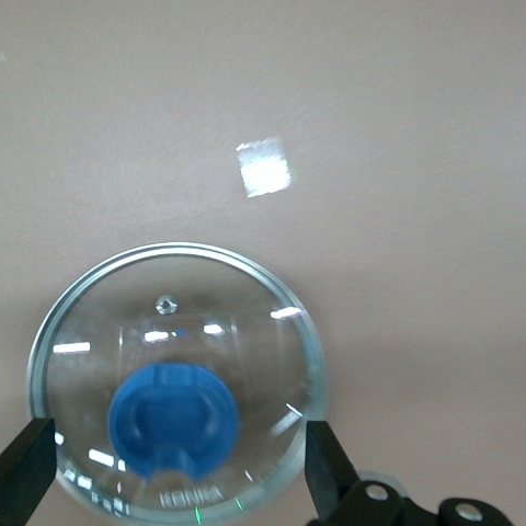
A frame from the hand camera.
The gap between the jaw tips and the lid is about 1.8 inches.
